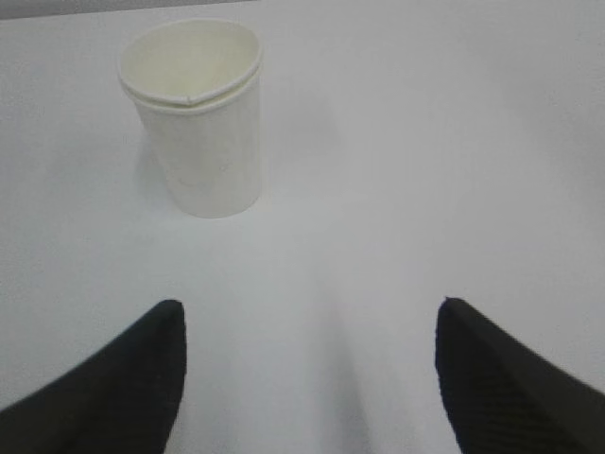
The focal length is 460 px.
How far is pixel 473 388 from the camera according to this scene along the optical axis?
97mm

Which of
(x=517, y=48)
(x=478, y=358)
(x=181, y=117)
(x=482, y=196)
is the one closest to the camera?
(x=478, y=358)

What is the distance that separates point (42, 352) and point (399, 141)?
9.24 inches

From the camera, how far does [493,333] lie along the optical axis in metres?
0.097

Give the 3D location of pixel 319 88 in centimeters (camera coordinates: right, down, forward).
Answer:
(1.3, -9.4, 35.5)

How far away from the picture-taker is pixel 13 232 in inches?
10.10

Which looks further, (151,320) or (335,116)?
(335,116)

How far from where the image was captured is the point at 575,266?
0.240m

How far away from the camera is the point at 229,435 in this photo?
0.609ft

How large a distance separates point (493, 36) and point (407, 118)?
0.151 metres

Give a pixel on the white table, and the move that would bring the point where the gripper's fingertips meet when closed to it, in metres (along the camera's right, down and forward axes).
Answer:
(425, 170), offset (0.075, -0.057, 0.171)

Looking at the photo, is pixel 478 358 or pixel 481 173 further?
pixel 481 173

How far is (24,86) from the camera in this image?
13.95 inches

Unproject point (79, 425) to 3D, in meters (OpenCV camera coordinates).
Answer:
(-0.033, 0.031, 0.069)

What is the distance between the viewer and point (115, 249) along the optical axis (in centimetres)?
24.9

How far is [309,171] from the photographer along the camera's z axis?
11.48 inches

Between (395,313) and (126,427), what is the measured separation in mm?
156

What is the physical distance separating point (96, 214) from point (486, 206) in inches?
8.77

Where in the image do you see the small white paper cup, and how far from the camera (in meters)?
(197,117), 0.201 meters
